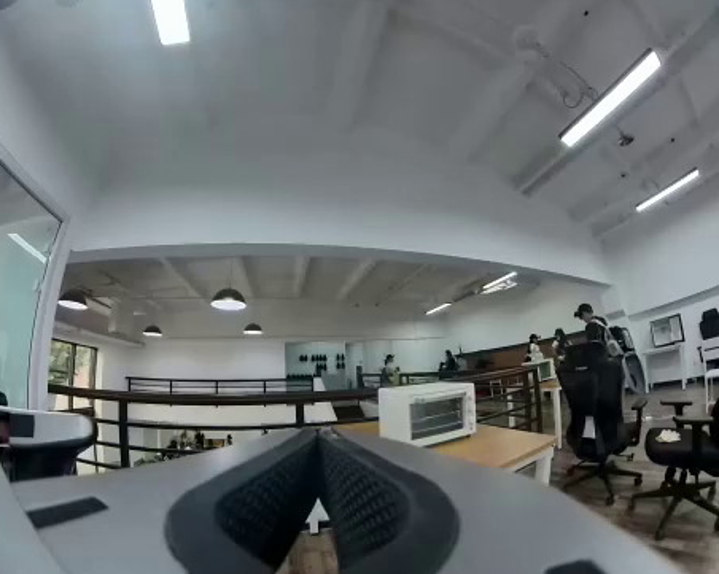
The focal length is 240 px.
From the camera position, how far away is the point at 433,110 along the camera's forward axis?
2.33 meters

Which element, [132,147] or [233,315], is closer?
[132,147]

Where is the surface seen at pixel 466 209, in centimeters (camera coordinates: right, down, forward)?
(120.1, -86.8, 260.8)

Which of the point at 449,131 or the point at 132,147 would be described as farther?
the point at 449,131

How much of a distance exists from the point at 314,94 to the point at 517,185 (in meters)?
2.96

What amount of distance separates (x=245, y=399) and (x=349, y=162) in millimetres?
2293

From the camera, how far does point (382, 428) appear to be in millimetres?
1056

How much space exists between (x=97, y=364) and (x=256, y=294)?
4.91 m

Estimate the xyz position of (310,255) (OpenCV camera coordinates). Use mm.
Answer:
(-405, -274, 2007)

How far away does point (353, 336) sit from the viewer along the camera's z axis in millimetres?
6598

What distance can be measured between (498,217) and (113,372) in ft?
28.99

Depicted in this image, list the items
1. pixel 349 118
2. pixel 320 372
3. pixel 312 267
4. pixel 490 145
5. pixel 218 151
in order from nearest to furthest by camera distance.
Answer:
pixel 218 151, pixel 349 118, pixel 490 145, pixel 312 267, pixel 320 372

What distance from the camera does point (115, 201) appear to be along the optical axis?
4.719 feet

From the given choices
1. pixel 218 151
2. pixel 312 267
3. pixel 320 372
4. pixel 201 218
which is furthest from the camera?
pixel 320 372

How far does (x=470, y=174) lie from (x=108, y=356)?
8834 millimetres

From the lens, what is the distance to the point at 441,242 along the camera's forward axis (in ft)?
7.52

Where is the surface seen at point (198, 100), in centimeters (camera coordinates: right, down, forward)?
(-141.1, -181.2, 166.2)

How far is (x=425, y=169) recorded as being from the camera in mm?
2621

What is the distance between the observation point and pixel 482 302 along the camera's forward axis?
19.383ft

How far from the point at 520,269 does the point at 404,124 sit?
2.09 meters

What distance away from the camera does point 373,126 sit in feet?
8.17

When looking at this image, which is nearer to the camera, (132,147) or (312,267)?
(132,147)

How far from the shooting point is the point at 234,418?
15.680 ft
